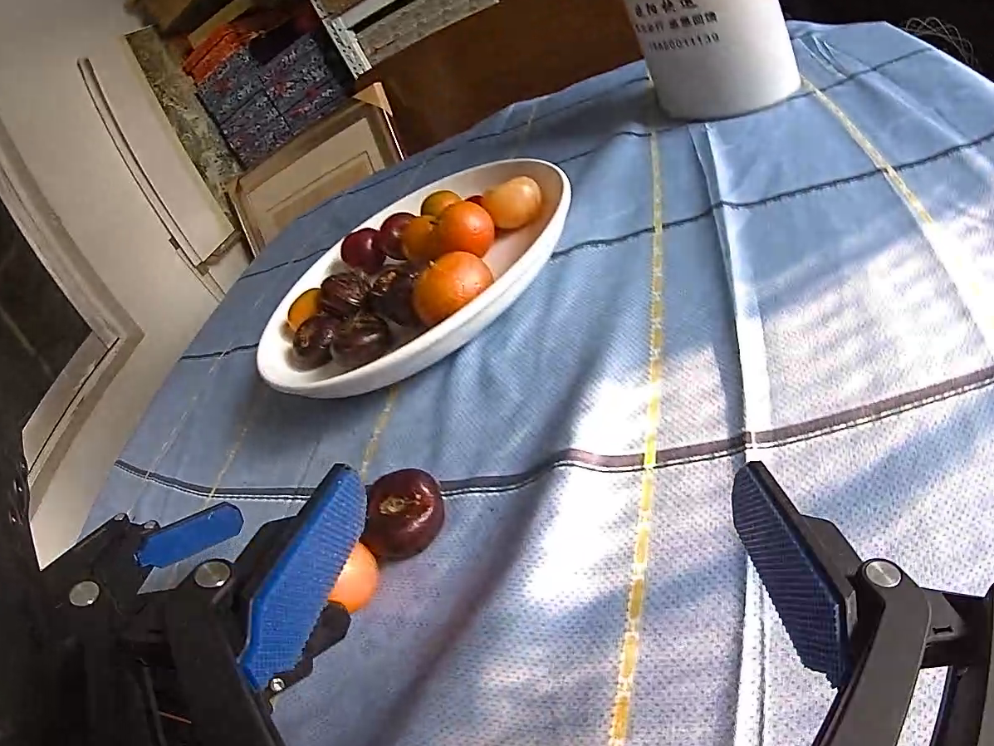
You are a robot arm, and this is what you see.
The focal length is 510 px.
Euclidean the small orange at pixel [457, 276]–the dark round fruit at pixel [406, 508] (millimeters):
124
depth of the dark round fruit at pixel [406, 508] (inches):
7.7
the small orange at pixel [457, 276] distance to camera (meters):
0.266
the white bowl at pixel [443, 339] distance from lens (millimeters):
252
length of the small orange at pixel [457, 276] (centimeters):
4.5
